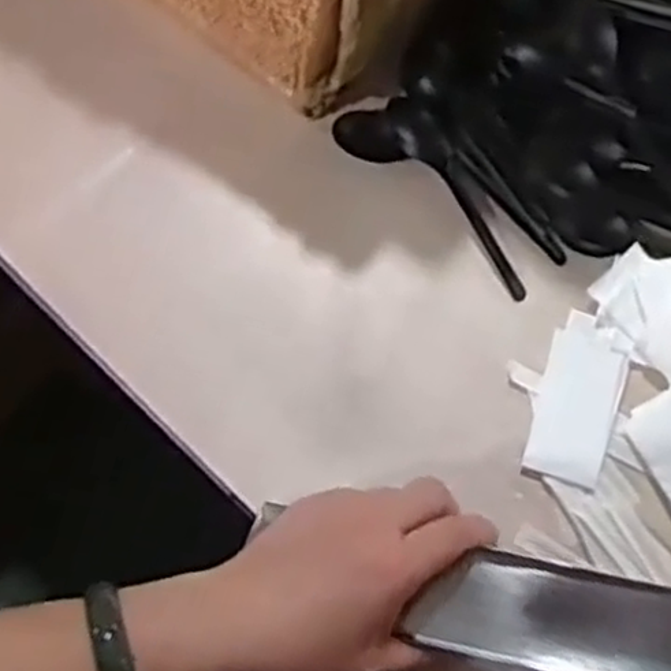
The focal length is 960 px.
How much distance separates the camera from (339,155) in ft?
1.941

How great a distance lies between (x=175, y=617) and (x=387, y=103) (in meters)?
0.325

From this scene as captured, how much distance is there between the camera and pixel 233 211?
602 mm

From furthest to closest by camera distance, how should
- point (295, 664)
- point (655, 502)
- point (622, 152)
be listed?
point (622, 152) → point (655, 502) → point (295, 664)

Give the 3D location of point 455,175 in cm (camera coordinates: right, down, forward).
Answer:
(7.4, -9.8, 58.3)

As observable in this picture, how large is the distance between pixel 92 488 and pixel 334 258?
0.567 metres

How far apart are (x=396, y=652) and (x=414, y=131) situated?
12.05 inches

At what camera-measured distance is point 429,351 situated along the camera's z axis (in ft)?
1.822

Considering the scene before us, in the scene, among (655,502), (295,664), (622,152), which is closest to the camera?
(295,664)

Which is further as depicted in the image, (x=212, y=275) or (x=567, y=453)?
(x=212, y=275)

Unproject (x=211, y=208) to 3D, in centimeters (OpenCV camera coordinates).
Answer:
(-7.8, -8.0, 60.5)

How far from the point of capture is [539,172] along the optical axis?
55.5 centimetres

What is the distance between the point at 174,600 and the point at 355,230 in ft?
0.797

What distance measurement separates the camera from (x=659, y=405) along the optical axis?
53.1 centimetres

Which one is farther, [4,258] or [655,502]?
[4,258]

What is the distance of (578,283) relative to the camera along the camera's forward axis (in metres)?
0.563

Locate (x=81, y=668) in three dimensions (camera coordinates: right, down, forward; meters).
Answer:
(-0.115, 0.151, 0.445)

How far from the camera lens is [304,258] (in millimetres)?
588

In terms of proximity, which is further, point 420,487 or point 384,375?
point 384,375

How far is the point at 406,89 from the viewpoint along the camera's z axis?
601 millimetres

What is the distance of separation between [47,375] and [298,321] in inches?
18.76

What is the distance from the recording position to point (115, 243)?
1.983 ft

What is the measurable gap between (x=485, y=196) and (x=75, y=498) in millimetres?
649
